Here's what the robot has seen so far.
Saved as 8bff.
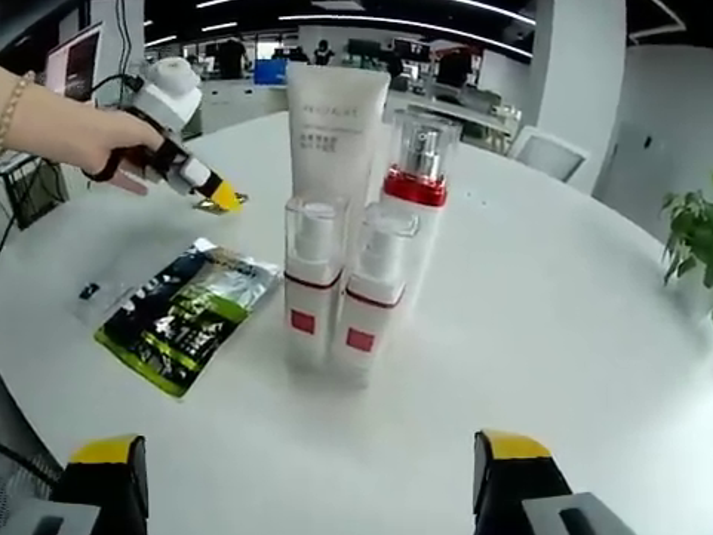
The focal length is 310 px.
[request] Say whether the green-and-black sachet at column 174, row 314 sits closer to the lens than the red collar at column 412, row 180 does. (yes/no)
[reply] no
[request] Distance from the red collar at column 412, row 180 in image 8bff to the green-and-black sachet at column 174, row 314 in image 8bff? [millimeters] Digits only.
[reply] 209
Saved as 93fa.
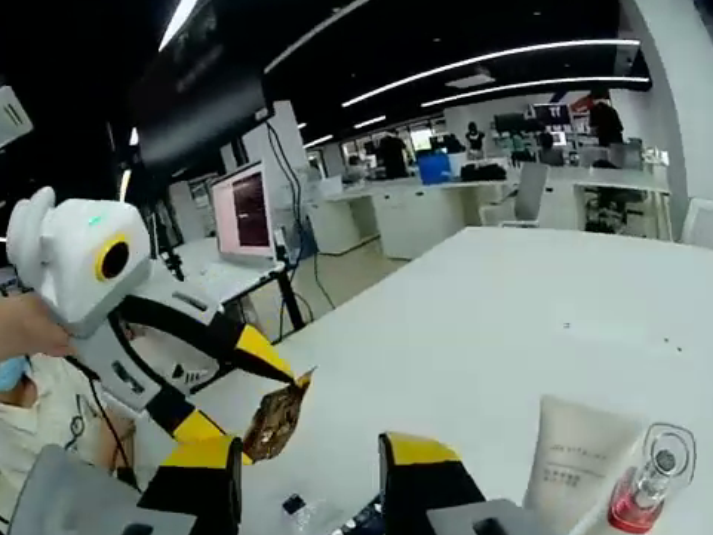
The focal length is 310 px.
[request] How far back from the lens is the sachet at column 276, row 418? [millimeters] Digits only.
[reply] 161
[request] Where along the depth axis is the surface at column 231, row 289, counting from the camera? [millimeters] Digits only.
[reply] 628
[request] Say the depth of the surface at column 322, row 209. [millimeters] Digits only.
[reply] 3732
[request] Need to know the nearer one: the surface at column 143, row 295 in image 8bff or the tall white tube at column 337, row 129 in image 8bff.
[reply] tall white tube at column 337, row 129 in image 8bff
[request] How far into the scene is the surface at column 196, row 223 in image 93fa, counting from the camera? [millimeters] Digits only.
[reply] 4896
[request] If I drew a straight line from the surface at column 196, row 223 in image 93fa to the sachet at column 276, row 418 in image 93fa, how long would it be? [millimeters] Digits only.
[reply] 5520
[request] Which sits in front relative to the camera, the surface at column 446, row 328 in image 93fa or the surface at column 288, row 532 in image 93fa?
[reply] surface at column 288, row 532 in image 93fa
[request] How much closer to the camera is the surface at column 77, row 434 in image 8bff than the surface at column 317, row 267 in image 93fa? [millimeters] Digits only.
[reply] 3536
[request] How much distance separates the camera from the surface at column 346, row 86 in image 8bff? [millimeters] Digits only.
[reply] 156
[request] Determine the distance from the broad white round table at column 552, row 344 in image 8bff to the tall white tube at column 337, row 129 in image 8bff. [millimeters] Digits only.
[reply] 275
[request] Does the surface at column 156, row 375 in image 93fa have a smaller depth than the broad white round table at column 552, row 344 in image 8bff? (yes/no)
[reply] yes
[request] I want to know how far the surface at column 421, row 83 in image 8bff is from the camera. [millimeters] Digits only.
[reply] 3359
